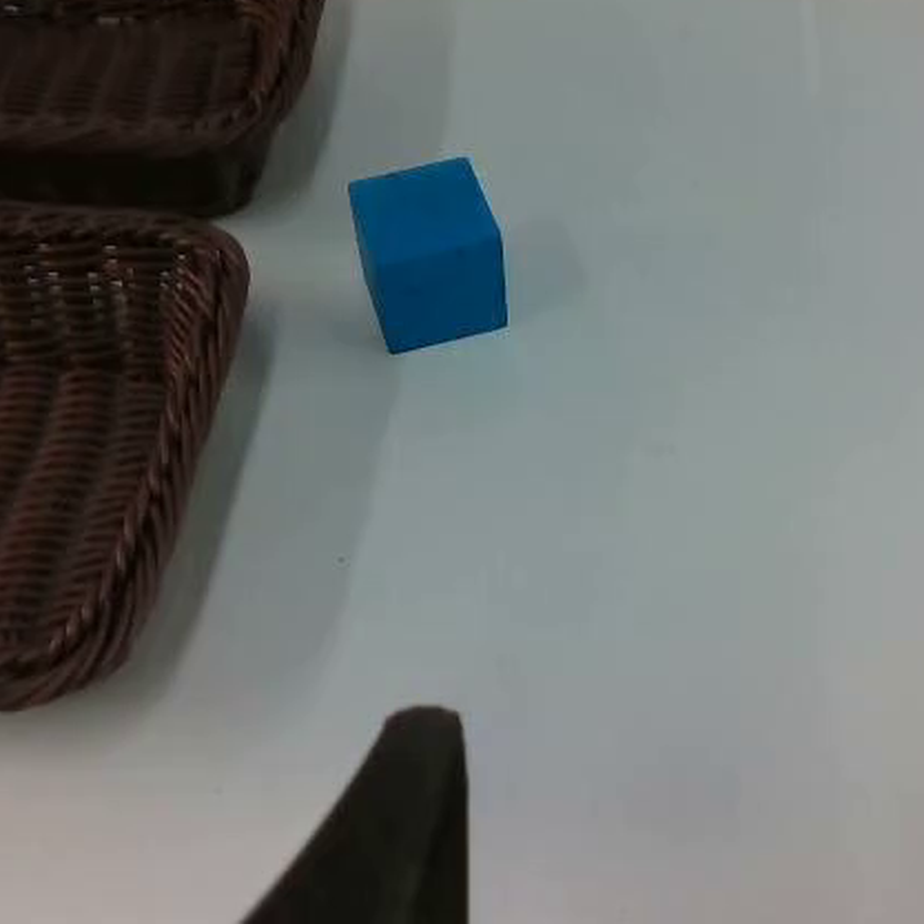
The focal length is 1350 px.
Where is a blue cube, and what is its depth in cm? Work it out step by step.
Pixel: (428, 253)
Opposite edges: (412, 169), (452, 339)
Apparent size = √((452 − 412)² + (339 − 169)²) = 175 px
Real size ≈ 6.7 cm
Depth = focal length × real size ÷ apparent size = 1350 × 6.7 ÷ 175 = 51.7 cm
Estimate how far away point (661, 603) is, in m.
0.448
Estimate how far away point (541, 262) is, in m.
0.555
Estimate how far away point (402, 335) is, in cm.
52.0
